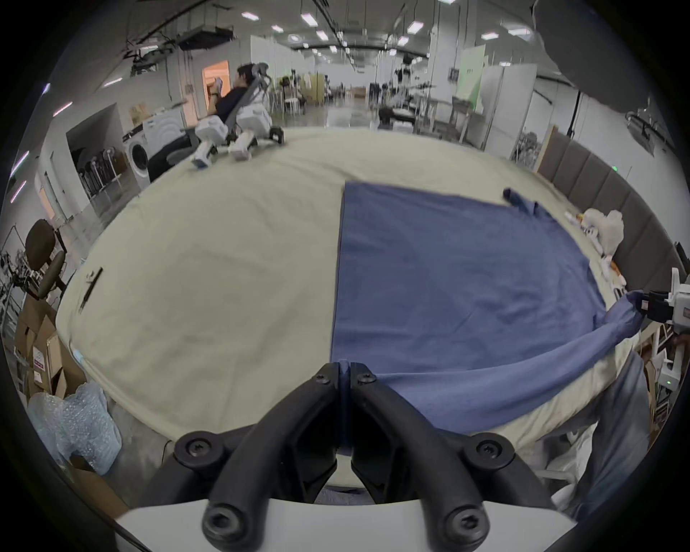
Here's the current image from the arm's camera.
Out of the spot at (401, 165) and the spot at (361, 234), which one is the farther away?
the spot at (401, 165)

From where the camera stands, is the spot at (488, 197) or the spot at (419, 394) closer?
the spot at (419, 394)

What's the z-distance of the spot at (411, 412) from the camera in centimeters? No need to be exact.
roughly 6 cm

